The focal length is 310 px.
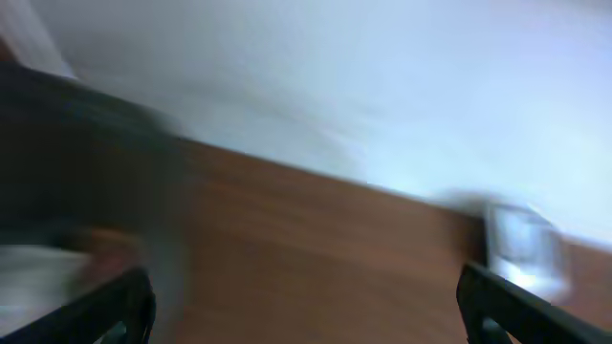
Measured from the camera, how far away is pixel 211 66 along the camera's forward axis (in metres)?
0.44

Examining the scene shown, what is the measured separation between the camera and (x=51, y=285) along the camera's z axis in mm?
386

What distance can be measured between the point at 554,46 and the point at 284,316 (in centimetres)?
45.9

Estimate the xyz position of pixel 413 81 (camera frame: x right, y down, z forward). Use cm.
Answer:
(13.5, -11.6, 39.3)

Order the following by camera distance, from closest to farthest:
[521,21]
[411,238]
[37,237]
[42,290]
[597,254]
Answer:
[521,21]
[42,290]
[37,237]
[411,238]
[597,254]

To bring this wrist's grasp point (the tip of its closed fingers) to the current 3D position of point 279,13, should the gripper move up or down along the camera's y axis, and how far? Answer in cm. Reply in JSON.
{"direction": "up", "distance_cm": 21.9}

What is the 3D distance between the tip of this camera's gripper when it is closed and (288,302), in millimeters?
380

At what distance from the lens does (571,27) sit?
1.024 feet

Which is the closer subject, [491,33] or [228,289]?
[491,33]

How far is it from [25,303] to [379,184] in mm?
532

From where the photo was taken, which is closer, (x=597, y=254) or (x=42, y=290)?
(x=42, y=290)

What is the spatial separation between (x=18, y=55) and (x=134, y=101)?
17.9 centimetres

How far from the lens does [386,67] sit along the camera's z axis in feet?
1.26

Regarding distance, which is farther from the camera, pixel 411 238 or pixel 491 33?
pixel 411 238

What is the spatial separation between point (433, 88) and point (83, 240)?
0.51m

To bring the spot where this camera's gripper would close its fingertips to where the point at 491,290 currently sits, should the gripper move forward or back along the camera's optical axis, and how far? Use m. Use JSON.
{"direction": "back", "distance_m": 0.019}

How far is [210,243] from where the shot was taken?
1.556ft

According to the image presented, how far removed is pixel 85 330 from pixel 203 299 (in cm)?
39.4

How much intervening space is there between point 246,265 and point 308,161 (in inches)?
8.24

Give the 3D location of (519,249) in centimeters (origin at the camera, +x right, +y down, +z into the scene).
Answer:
(32.3, 11.7, 46.6)

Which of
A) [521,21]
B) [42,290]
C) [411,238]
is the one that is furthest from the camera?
[411,238]

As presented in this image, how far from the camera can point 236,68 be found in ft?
1.42

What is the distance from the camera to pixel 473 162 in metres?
0.48

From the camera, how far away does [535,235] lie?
47.5 centimetres

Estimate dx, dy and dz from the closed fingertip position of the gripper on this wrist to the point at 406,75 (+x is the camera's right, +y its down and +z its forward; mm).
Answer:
(126, -157, 293)

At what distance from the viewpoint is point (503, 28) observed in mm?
324

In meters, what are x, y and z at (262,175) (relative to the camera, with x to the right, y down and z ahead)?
(-0.079, 0.004, 0.556)
